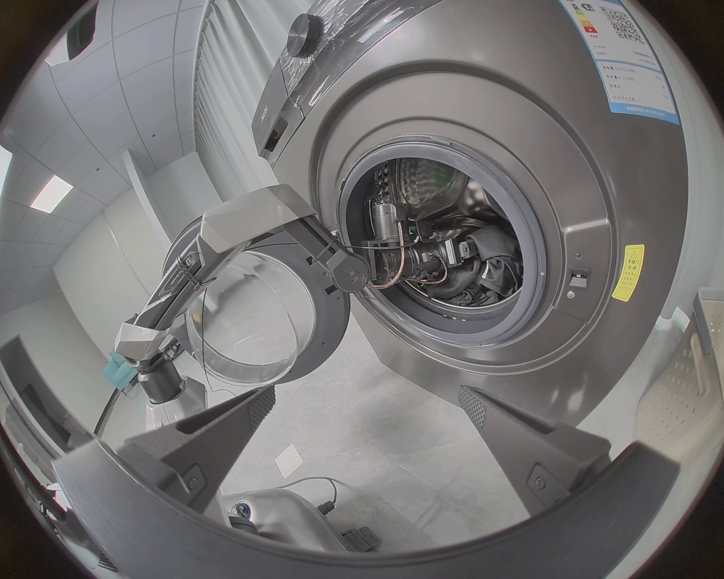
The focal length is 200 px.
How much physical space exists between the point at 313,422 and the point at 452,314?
2.008ft

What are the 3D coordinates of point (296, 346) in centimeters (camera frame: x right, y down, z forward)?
(-15.4, 13.5, 44.0)

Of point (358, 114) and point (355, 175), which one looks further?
point (355, 175)

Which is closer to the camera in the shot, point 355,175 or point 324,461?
point 355,175

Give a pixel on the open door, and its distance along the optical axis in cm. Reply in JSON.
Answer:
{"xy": [249, 317], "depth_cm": 40.2}

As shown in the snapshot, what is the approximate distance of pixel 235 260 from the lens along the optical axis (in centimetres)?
34.4

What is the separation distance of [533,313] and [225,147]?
2.690 m

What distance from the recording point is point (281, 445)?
0.564m

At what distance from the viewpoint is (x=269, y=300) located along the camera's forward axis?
39.7 centimetres

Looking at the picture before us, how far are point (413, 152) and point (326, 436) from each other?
0.750m

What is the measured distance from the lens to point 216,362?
40.6 centimetres

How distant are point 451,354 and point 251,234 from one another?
38.9 centimetres

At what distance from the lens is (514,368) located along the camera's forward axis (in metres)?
0.237

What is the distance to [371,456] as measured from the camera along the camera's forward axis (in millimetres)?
447

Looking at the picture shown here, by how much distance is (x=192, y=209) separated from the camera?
2646 millimetres

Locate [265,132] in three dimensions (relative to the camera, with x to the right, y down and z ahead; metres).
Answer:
(-0.181, -0.296, 0.282)

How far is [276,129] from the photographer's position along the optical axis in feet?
0.860

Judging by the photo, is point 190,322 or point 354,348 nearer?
point 190,322
